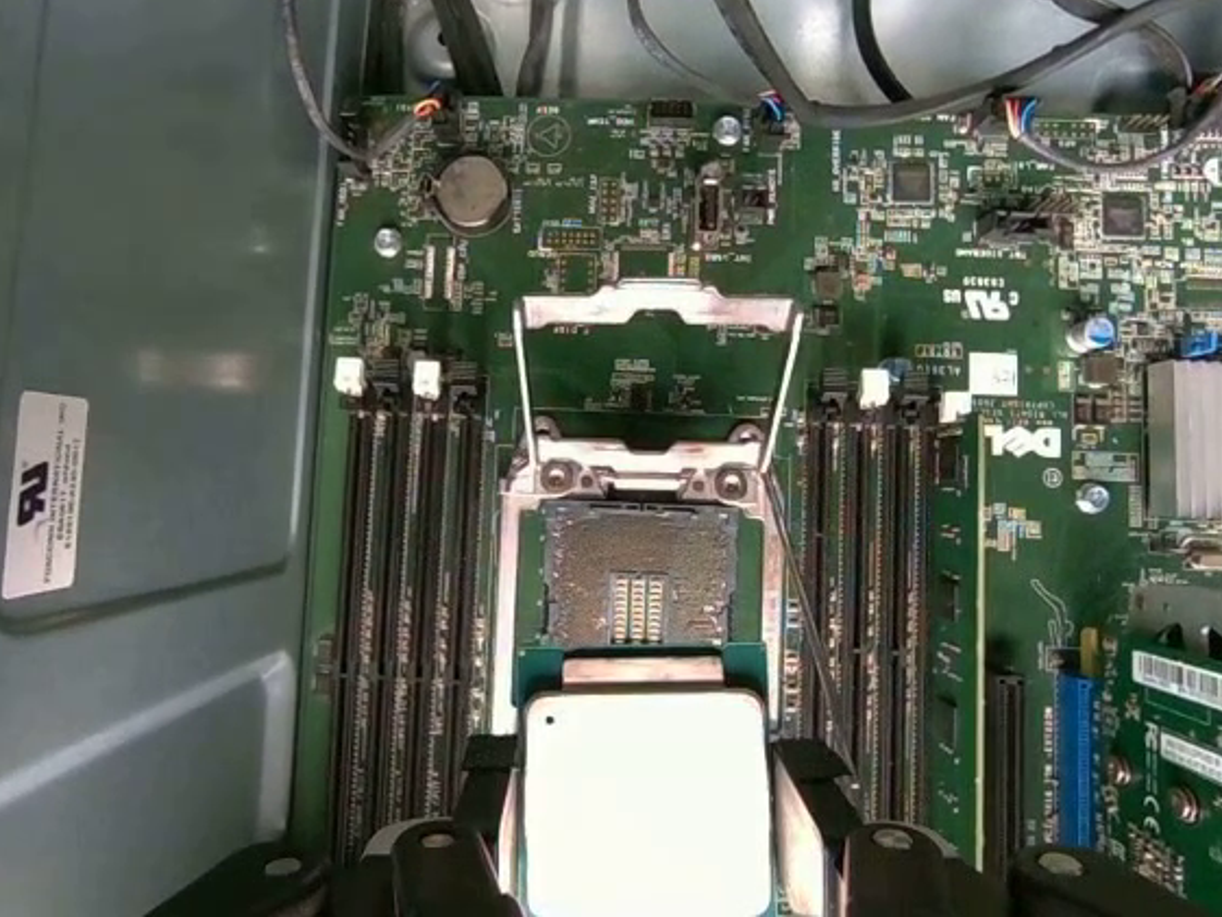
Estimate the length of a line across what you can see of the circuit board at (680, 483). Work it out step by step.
Real span ≈ 22.5 cm
Endpoints: (316, 476), (1146, 493)
Apparent span = sqrt((1146 - 316)^2 + (493 - 476)^2) = 830 px
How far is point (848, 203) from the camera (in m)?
0.241
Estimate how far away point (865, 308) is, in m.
0.238
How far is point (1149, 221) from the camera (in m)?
0.237
